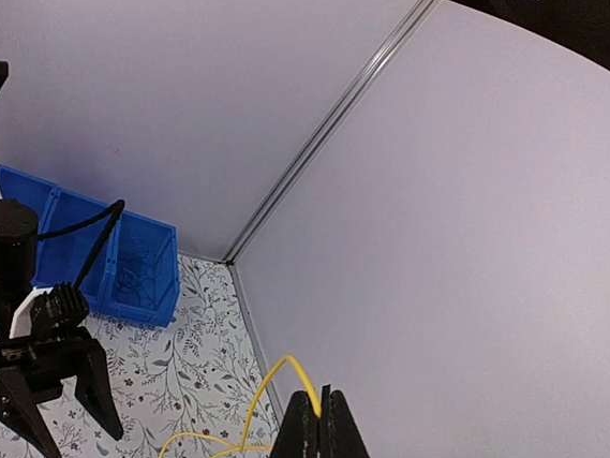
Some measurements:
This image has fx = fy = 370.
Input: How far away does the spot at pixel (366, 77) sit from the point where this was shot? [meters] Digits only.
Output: 0.833
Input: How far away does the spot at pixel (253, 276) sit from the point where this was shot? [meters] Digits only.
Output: 1.009
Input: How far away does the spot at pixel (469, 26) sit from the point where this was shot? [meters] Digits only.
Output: 0.642
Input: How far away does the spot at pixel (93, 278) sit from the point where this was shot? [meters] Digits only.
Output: 0.708
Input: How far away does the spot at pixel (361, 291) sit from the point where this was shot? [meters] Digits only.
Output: 0.709
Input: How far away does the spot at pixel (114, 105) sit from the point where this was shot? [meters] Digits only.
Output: 0.692
